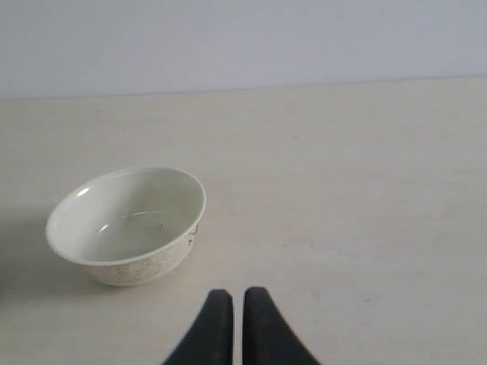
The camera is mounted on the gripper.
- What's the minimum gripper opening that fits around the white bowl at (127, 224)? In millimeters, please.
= 117
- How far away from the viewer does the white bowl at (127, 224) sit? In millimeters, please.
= 414
